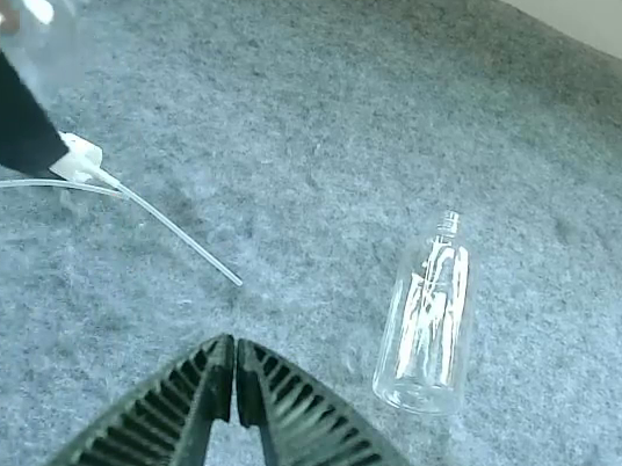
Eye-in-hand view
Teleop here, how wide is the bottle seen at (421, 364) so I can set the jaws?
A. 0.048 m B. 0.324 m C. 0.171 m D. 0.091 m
A.
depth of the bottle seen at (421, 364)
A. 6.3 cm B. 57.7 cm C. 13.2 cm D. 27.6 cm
D.
